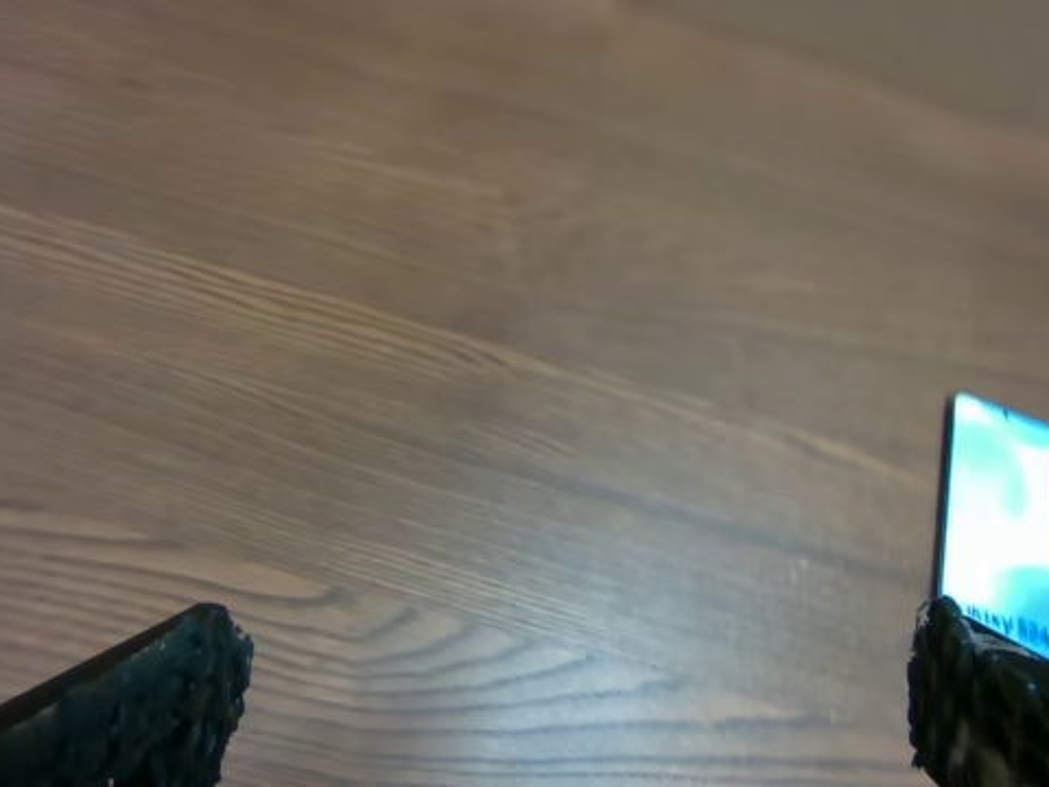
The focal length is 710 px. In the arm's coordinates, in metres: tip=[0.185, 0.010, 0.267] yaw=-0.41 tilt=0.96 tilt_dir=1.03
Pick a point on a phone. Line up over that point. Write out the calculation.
Phone: at (1002, 477)
Where the gripper would land: (466, 738)
Error right in the picture: about 0.321 m
Error up in the picture: about 0.154 m
Picture right, in the arm's axes = (cos(yaw), sin(yaw)) = (cos(-0.41), sin(-0.41)) = (0.917, -0.399)
Picture up, in the arm's axes = (-sin(yaw), cos(yaw)) = (0.399, 0.917)
Move = error right * picture right + error up * picture up = 0.321 * (0.917, -0.399) + 0.154 * (0.399, 0.917) = (0.356, 0.013) m
Target = tip + move = (0.185, 0.010) + (0.356, 0.013) = (0.541, 0.023) m
Distance to move = sqrt(0.356^2 + 0.013^2) = 0.356 m
Lined up before moving (within 0.02 m)? 0.356 >= 0.02, so no
